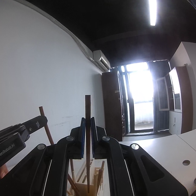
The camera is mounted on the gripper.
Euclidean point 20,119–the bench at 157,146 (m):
1.05
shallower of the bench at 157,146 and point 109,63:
bench at 157,146
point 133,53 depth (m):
2.39
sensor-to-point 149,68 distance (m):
2.48
